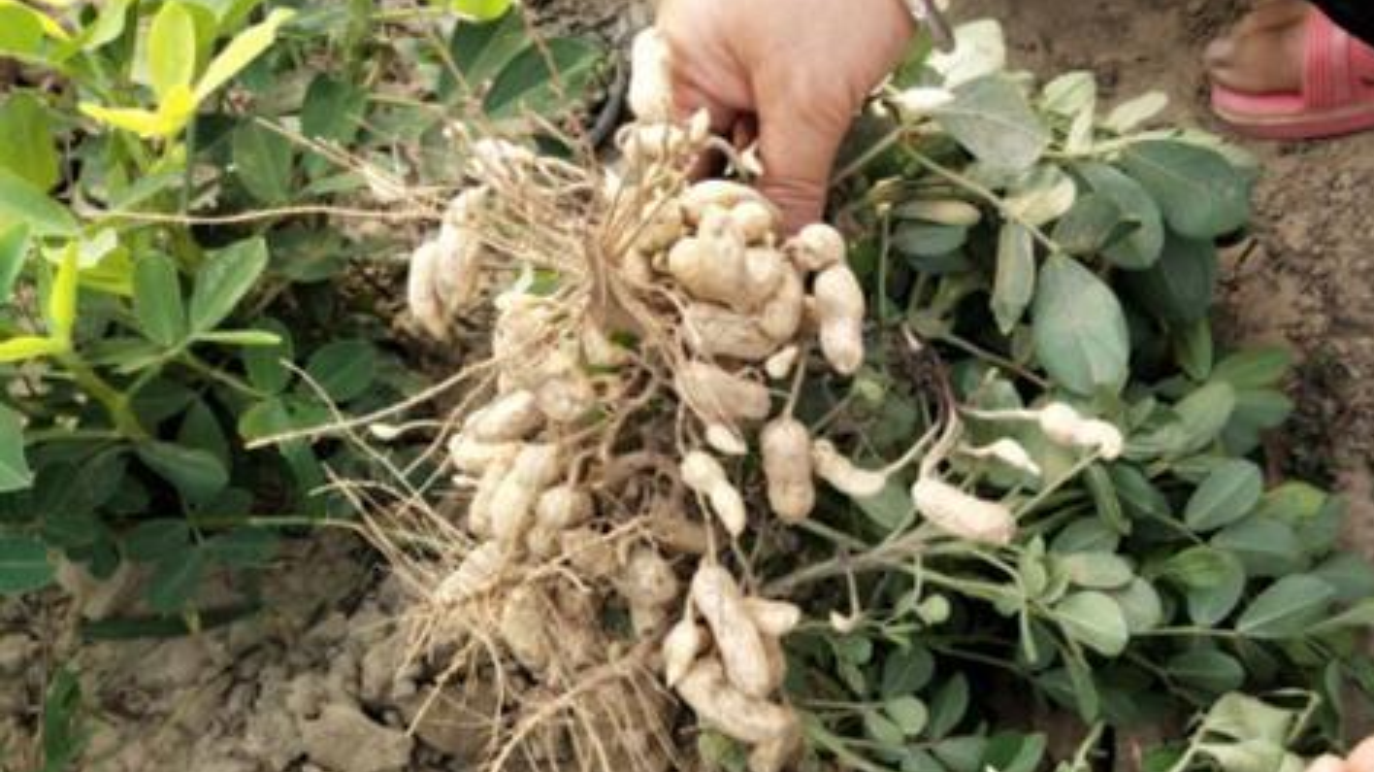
| the peanut pod at 732,630_width | 0.014 m |
| distance camera to the flip-flop sandal | 1.098 m |
| sensor-to-peanut pod at 732,630 distance | 0.814 m |
| length estimate for the peanut pod at 732,630 | 0.044 m |
